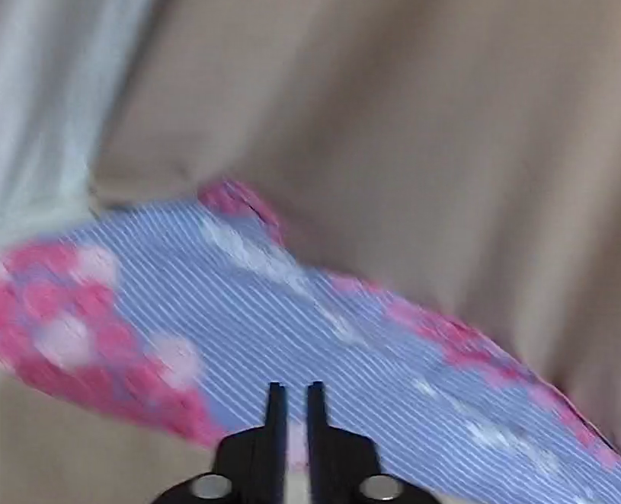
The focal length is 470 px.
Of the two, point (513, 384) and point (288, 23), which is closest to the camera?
Point (288, 23)
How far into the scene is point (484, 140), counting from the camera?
0.343 meters
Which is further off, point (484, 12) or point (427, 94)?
Point (427, 94)
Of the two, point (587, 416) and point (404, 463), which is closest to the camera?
Point (404, 463)
